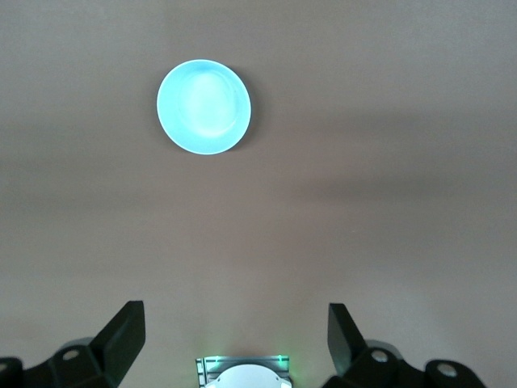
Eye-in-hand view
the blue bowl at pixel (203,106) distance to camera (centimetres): 44
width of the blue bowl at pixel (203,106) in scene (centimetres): 12
